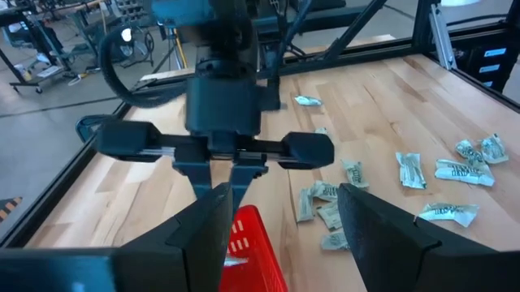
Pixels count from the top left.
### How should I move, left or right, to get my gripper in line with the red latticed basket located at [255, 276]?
left

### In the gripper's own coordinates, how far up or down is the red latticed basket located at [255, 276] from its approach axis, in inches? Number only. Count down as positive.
6.0

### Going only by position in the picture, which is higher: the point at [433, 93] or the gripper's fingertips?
the point at [433, 93]

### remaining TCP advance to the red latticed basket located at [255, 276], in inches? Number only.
4.1

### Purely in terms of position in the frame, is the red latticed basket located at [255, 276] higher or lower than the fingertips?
lower

